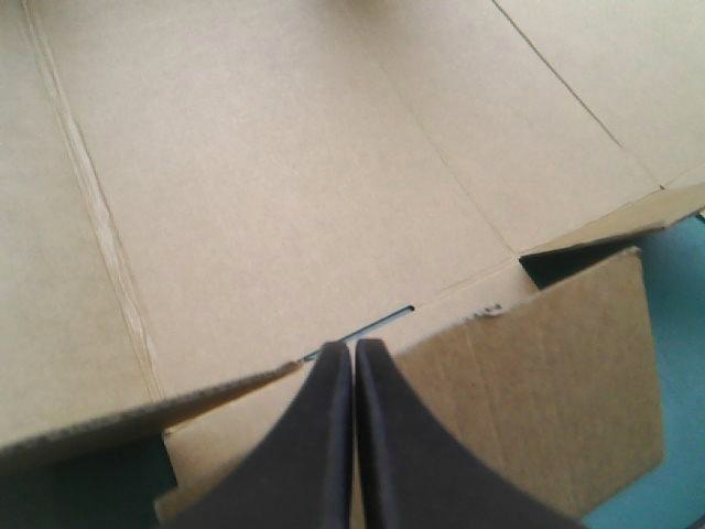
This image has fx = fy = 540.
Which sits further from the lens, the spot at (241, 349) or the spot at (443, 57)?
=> The spot at (443, 57)
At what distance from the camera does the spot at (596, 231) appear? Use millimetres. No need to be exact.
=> 256 millimeters
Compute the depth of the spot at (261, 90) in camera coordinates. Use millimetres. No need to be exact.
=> 307 millimeters
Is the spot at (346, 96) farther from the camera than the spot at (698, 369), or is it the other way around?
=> The spot at (346, 96)
